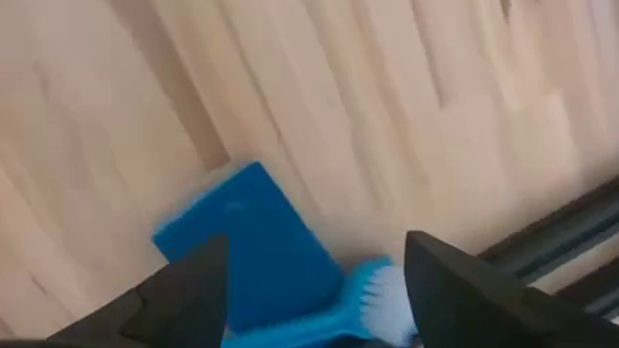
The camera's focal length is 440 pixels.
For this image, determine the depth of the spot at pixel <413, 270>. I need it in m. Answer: ~0.101m
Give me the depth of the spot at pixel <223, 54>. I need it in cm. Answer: ~20.1cm
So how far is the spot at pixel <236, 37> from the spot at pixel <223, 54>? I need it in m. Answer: ~0.010m
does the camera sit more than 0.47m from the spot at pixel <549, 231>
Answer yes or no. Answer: no
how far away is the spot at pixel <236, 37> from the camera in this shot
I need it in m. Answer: ~0.201m
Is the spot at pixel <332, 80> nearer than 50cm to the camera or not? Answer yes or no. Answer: yes
